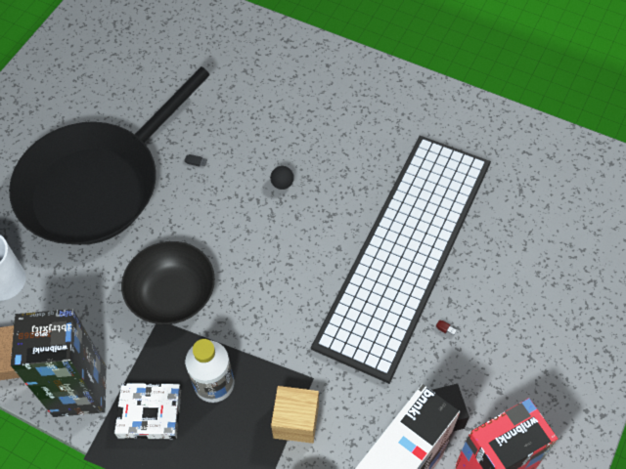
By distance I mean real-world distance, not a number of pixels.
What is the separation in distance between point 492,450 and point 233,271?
517 millimetres

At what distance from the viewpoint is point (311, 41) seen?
167.2cm

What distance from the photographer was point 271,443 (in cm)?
129.2

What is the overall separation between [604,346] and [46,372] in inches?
31.97

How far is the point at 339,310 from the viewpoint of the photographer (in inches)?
54.27

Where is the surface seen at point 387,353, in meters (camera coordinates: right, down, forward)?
(0.112, 0.178, 1.342)

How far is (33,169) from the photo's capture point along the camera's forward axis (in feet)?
4.967

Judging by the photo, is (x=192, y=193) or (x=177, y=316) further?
(x=192, y=193)

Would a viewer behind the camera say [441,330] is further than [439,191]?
No

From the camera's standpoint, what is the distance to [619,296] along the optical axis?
1.401 meters

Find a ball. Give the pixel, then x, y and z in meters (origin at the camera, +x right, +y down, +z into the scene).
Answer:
(282, 177), at (-0.051, -0.094, 1.478)

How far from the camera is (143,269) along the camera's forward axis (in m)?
1.416

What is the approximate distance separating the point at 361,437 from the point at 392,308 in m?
0.204

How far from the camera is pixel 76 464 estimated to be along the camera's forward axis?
1.944m

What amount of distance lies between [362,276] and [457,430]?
27.8cm

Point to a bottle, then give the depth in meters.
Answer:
(209,370), 1.239 meters

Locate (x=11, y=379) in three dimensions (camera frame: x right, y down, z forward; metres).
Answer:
(-0.453, 0.218, 1.349)

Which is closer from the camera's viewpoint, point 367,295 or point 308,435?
point 308,435

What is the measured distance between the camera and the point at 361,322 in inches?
53.83
